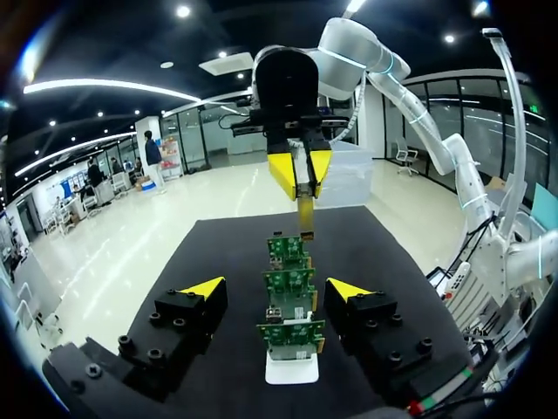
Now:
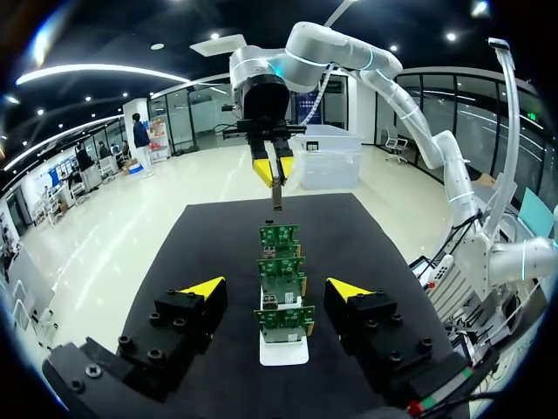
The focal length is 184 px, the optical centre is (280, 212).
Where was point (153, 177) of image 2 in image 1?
[165, 194]
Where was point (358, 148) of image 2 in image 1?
[369, 163]
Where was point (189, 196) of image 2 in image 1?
[201, 213]
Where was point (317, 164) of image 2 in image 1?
[330, 180]
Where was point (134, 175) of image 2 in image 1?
[147, 191]
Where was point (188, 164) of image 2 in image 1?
[201, 182]
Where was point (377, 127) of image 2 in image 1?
[386, 141]
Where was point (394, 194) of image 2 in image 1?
[407, 206]
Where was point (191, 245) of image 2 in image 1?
[199, 259]
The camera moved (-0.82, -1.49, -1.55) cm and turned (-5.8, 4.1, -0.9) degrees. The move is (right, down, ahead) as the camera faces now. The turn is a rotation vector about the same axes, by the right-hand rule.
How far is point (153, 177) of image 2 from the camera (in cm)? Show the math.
In image 1: (165, 194)
Lens distortion: too large to triangulate
Estimated depth ≈ 370.4 cm
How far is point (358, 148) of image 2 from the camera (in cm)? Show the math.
In image 1: (369, 163)
Lens distortion: too large to triangulate
Estimated depth ≈ 226.1 cm
